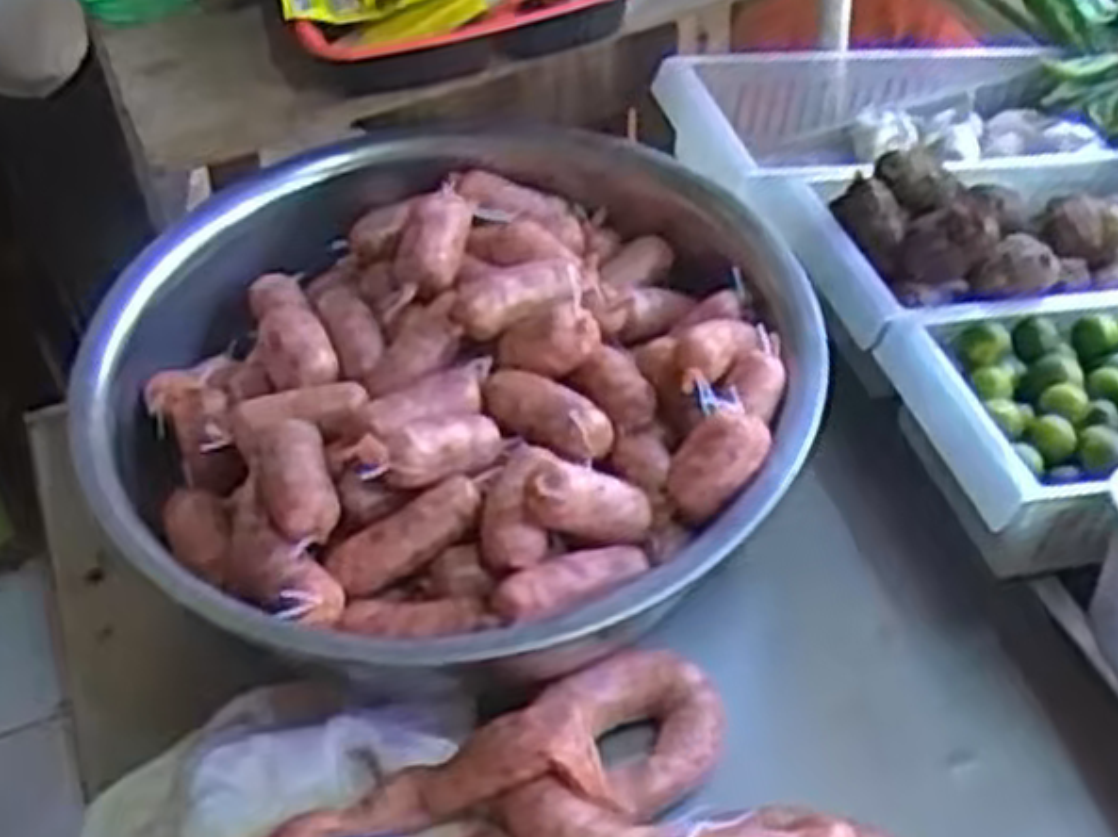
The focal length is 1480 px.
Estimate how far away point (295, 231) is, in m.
0.73
